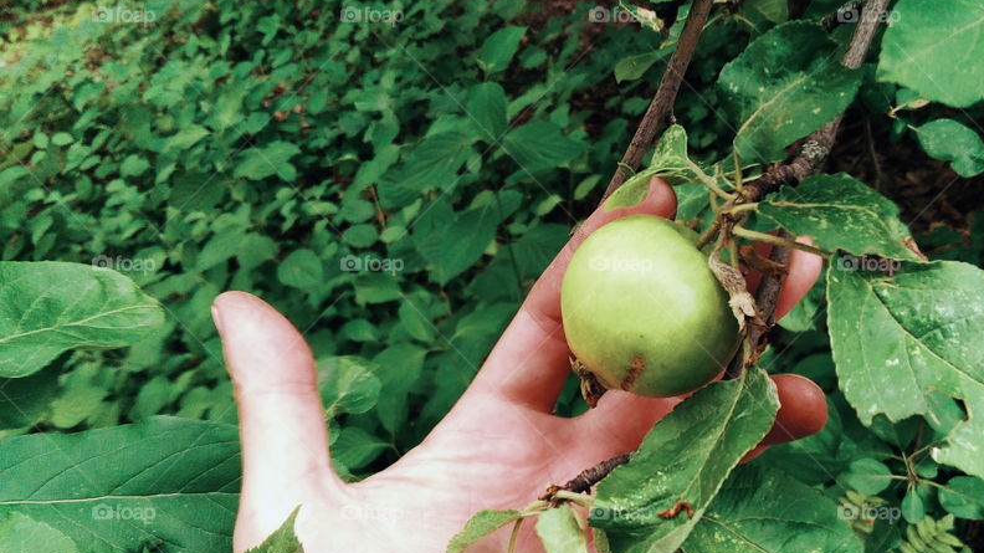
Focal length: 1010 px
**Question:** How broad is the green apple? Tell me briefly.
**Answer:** My estimate is 0.048m.

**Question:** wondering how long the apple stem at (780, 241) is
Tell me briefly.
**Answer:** It's about 0.025m long.

